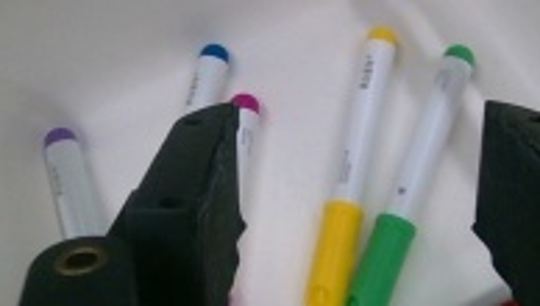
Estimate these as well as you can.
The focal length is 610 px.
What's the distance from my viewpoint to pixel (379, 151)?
27.1 cm
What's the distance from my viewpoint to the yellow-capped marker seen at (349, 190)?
26.1 cm
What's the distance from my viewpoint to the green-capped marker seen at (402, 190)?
25.8 cm
